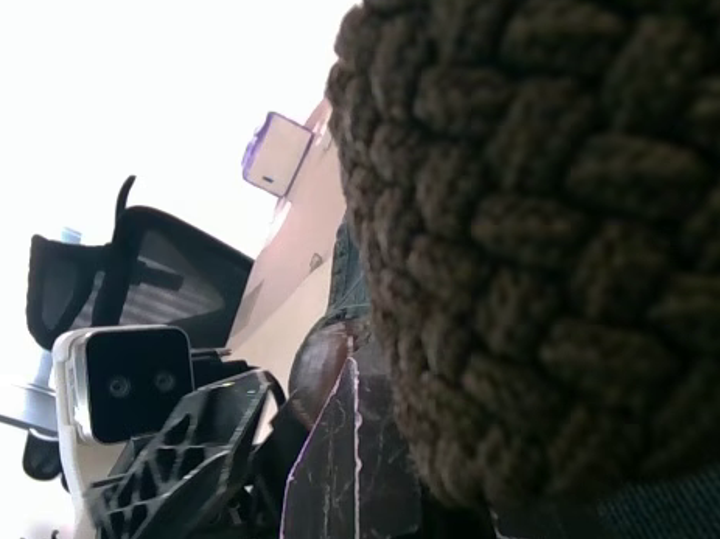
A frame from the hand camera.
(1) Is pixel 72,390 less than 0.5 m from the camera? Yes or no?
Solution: yes
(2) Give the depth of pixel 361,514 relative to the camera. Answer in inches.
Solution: approx. 2.4 in
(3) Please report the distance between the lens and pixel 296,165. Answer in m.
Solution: approx. 0.818 m
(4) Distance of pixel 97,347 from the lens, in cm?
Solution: approx. 21.3 cm
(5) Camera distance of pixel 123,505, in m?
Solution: approx. 0.164 m
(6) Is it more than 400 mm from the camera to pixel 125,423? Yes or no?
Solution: no
